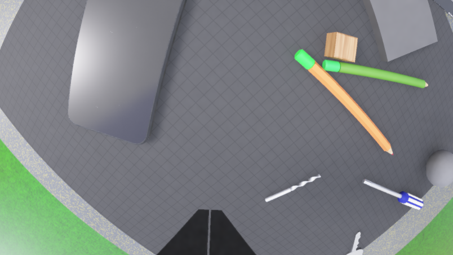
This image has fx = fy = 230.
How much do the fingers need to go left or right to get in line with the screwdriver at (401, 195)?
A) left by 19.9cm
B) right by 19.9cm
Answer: B) right by 19.9cm
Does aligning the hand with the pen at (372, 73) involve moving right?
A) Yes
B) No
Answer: A) Yes
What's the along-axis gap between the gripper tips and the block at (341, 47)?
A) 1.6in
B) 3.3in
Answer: A) 1.6in
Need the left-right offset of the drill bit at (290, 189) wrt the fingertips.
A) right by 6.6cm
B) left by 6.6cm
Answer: A) right by 6.6cm
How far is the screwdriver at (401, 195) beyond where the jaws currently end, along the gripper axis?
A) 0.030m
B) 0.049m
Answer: B) 0.049m
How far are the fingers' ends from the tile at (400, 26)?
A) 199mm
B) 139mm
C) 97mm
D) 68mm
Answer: A) 199mm
